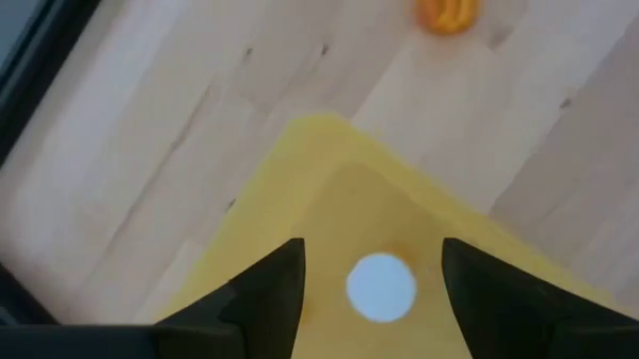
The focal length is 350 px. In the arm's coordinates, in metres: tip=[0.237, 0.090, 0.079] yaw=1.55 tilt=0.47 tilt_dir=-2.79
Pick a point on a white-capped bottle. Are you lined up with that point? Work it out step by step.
White-capped bottle: pixel (381, 287)
Where the gripper would land: (382, 249)
Offset right in the picture: about 0.000 m
Offset up in the picture: about -0.015 m
Picture right, in the arm's axes = (cos(yaw), sin(yaw)) = (cos(1.55), sin(1.55)) = (0.021, 1.000)
Picture up, in the arm's axes = (-sin(yaw), cos(yaw)) = (-1.000, 0.021)
Move = offset right * picture right + offset up * picture up = 0.000 * (0.021, 1.000) + (-0.015) * (-1.000, 0.021) = (0.015, 0.000) m
Target = tip + move = (0.237, 0.090) + (0.015, 0.000) = (0.252, 0.090) m
Length of the move = sqrt(0.015^2 + 0.000^2) = 0.015 m
Lined up (within 0.02 m)? 0.015 < 0.02, so yes
